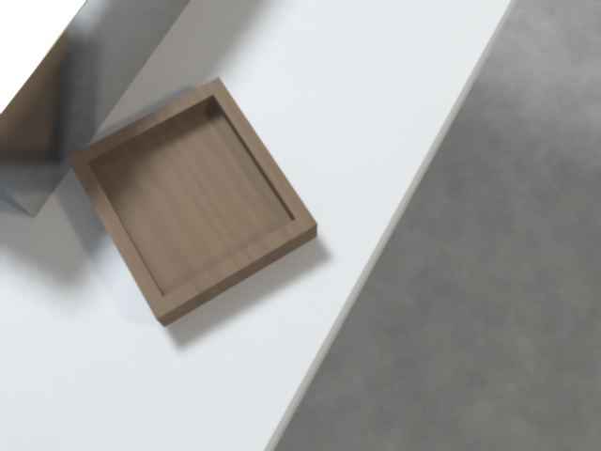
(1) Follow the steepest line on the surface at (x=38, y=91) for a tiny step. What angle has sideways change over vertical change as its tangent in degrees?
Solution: 0
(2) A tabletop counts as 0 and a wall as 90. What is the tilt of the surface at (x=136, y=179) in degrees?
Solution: 0
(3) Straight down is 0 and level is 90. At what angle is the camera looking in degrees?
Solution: 20
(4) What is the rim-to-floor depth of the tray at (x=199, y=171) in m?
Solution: 0.010
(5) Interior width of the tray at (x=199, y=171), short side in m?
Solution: 0.062
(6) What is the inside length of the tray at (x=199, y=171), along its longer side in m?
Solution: 0.070
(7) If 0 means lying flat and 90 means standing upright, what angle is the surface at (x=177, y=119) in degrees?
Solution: 88
